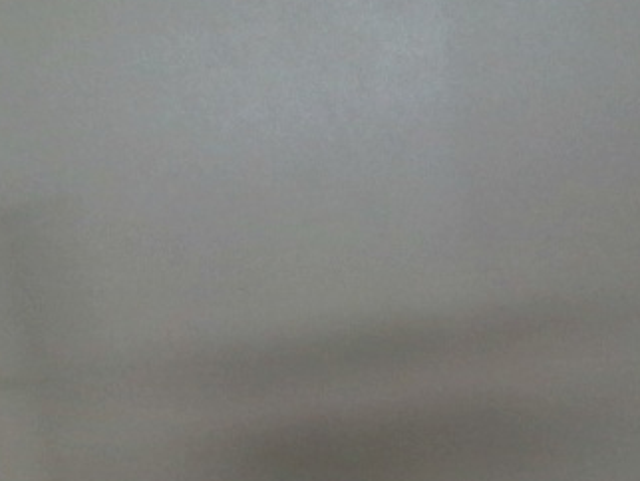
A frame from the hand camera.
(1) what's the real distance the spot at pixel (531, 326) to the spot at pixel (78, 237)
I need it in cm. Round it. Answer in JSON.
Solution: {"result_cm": 32}
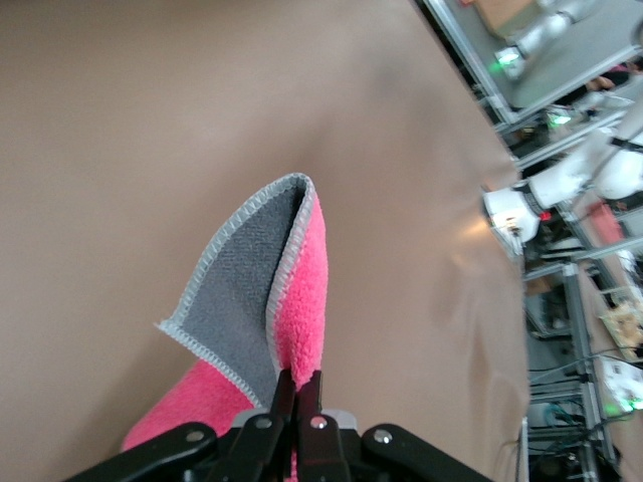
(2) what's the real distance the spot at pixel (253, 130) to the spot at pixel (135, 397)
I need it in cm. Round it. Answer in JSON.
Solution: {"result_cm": 42}
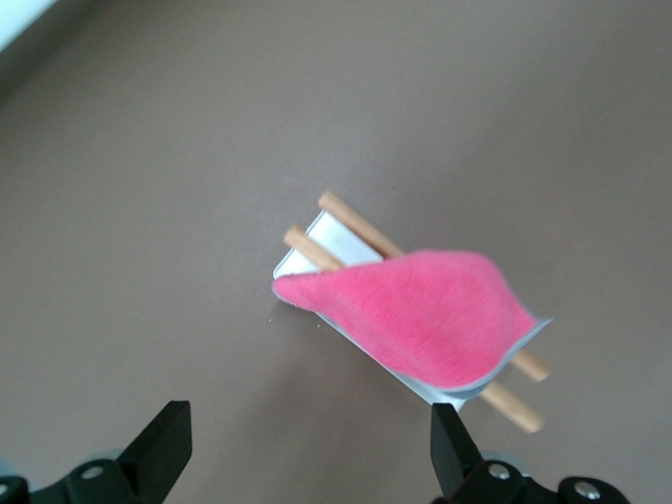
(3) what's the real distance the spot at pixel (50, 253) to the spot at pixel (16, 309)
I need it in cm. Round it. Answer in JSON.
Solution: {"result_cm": 6}
